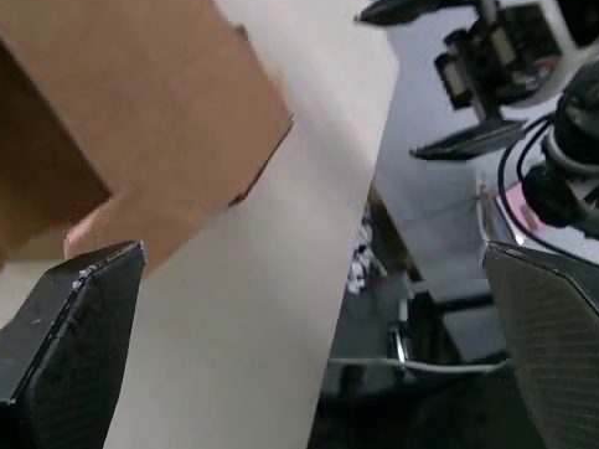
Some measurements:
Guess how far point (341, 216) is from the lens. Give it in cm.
42.0 cm, roughly.

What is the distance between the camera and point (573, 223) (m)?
I'd estimate 0.453 m.

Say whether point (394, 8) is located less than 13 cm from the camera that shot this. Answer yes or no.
no

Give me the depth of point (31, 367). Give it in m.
Roughly 0.058 m from the viewpoint.

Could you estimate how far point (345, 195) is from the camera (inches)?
Estimated at 17.4 in.

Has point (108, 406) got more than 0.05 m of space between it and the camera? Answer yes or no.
yes

